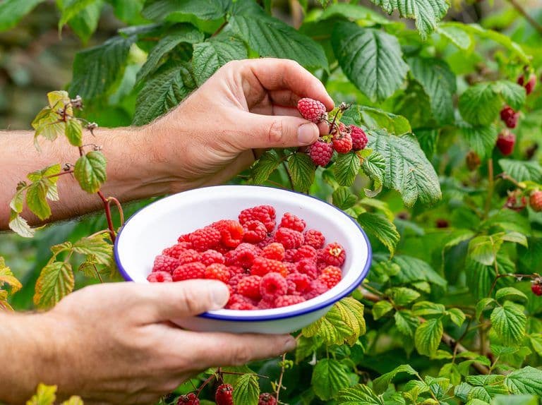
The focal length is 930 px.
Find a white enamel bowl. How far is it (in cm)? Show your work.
Location: (229, 207)
Endpoints: (121, 232), (368, 266)
Size in the image = √((368 - 121)² + (266 - 232)²) = 249 px
Real size ≈ 17.2 cm
Distance from the camera = focal length × real size / size in the image = 930 × 17.2 / 249 = 64.2 cm
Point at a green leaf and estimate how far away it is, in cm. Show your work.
Location: (277, 39)
Endpoints: (229, 19), (327, 61)
Size in the image = √((327 - 229)² + (61 - 19)²) = 107 px
Real size ≈ 8.8 cm
Distance from the camera = focal length × real size / size in the image = 930 × 8.8 / 107 = 76.5 cm
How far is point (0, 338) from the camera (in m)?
0.558
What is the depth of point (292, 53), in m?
0.773
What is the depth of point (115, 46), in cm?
86.6
